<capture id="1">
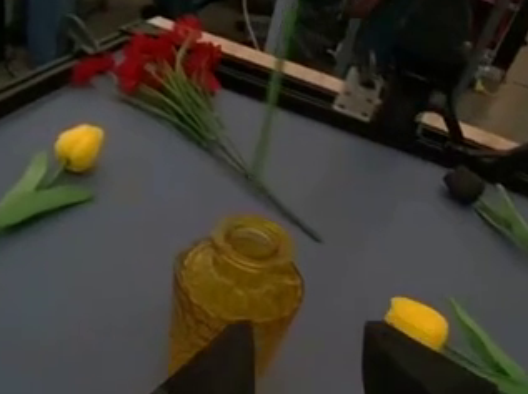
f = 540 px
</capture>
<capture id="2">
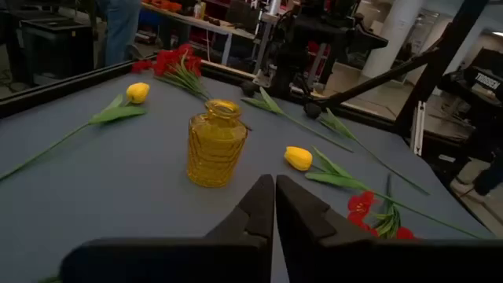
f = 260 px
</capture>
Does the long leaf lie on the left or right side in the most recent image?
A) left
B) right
A
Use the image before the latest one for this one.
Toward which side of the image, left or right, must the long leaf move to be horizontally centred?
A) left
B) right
B
